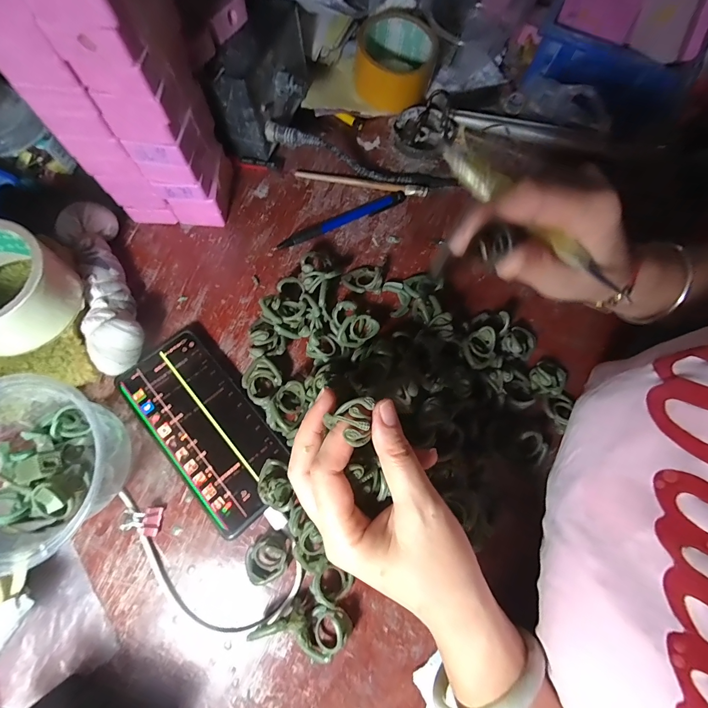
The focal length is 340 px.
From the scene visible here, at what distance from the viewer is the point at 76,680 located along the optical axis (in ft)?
0.74

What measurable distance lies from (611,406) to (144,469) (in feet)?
1.09

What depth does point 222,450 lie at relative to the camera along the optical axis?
0.27 metres

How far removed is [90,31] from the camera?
0.605 feet

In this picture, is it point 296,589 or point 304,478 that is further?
point 296,589

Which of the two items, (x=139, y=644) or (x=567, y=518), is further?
(x=139, y=644)

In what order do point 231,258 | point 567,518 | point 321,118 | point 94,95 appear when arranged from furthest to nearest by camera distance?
point 321,118, point 231,258, point 94,95, point 567,518

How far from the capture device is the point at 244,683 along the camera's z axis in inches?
9.23

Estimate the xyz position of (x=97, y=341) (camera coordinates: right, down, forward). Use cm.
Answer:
(-19.4, -0.9, 25.9)

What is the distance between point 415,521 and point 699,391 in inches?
6.08

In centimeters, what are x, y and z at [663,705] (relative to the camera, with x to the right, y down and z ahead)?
(12.2, 13.8, 13.4)

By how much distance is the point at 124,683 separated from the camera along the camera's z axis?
0.23m

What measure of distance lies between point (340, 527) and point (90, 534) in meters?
0.21

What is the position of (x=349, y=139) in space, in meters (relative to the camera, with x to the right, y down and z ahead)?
(-0.005, -0.240, 0.382)

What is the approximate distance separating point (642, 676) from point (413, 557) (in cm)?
10.0

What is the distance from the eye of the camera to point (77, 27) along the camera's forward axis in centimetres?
18.3

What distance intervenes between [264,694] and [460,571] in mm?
182

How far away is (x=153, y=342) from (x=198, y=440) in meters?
0.10

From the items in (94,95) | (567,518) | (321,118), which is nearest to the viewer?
(567,518)

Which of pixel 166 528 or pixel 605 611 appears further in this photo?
pixel 166 528

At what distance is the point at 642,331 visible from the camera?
29.6 cm

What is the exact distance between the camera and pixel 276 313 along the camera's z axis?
28.6 cm

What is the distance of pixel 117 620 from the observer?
0.24m
